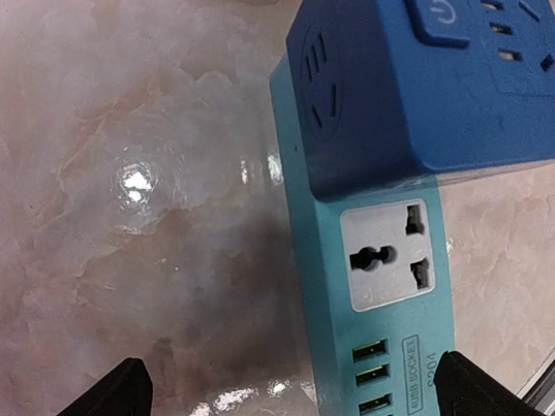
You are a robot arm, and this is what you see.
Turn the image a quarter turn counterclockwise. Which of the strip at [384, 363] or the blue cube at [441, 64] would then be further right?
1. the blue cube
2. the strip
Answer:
2
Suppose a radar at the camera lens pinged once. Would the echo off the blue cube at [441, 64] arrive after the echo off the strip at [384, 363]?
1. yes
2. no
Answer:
2
